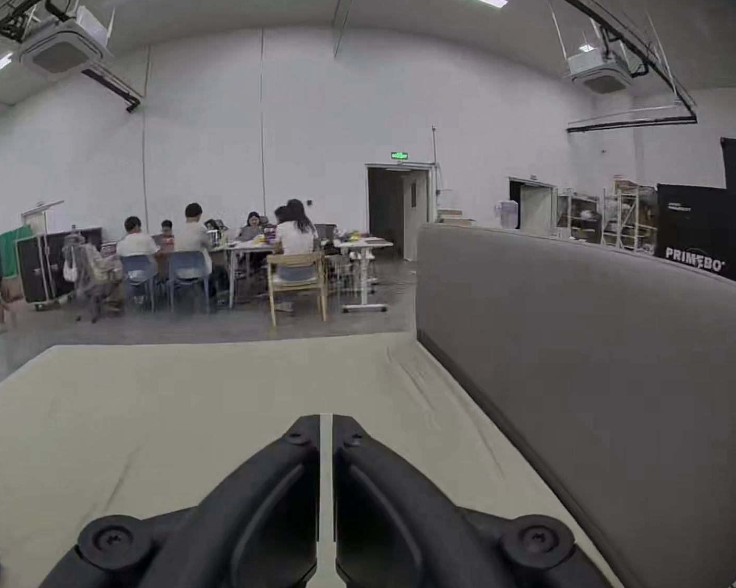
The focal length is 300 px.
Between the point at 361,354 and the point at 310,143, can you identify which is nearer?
the point at 361,354

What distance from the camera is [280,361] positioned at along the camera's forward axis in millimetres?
1112

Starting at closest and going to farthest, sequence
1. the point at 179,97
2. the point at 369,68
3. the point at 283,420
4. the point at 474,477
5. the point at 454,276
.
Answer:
the point at 474,477
the point at 283,420
the point at 454,276
the point at 179,97
the point at 369,68

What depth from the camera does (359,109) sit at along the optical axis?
5493mm

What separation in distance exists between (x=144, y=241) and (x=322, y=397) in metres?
3.20

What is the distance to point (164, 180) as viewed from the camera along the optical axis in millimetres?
4767

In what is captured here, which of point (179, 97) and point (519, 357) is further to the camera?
point (179, 97)

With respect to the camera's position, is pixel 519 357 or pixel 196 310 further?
pixel 196 310

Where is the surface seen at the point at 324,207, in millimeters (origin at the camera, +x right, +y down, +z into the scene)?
(-853, -1744, 5797)

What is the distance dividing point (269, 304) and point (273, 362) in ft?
8.72

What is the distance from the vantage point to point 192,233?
2769 millimetres

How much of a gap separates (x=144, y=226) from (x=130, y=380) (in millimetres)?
5711

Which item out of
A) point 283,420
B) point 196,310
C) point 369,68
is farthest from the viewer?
point 369,68

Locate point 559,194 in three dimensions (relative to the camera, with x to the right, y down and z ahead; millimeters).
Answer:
(5617, -2816, 7291)

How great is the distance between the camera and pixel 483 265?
81.6cm

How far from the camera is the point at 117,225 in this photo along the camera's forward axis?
4.65 meters

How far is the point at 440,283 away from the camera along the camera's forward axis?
3.637 ft

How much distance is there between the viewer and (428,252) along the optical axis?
1.20 meters

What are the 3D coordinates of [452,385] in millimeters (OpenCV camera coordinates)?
(289, 304, 954)

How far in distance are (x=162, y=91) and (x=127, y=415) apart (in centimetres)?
681.3

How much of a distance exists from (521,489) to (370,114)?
6.57 meters

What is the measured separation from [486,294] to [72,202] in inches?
310.09

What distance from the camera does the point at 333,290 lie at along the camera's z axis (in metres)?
4.19
